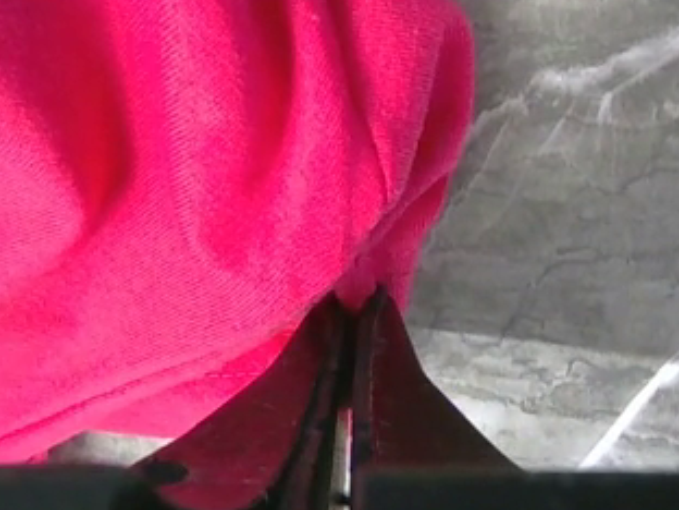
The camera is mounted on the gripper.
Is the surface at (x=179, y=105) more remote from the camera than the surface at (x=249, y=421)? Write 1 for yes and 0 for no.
1

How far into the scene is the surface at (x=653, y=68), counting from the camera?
11.4 centimeters

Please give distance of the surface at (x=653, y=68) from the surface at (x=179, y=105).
6.4 centimeters

